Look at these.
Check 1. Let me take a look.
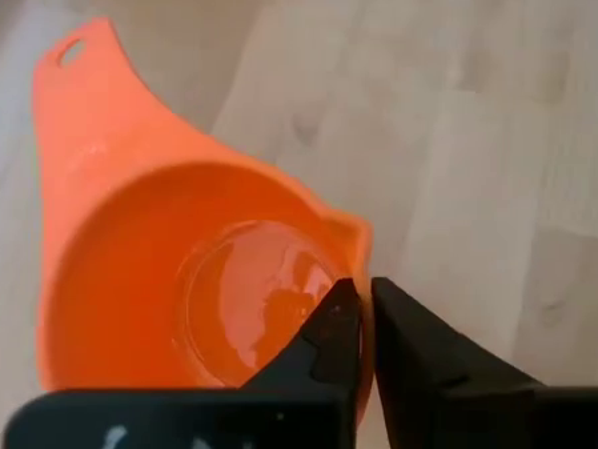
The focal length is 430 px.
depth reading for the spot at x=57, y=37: 22.4 centimetres
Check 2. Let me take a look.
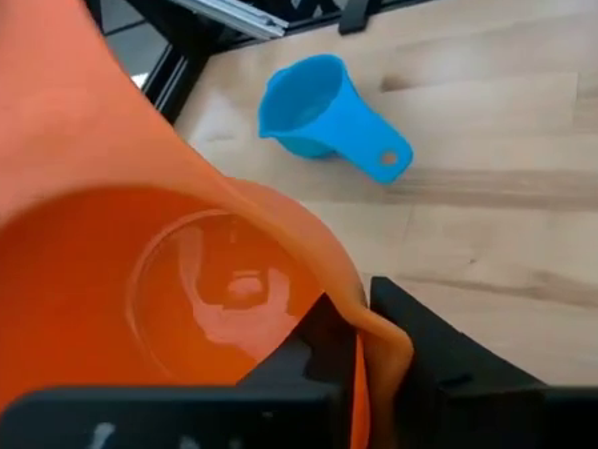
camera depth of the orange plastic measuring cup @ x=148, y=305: 13.0 centimetres
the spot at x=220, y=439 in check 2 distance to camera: 3.6 centimetres
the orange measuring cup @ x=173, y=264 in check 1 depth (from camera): 12.8 centimetres
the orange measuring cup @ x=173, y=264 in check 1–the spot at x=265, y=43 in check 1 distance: 11.9 centimetres
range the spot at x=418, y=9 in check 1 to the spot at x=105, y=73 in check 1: 13.6 centimetres
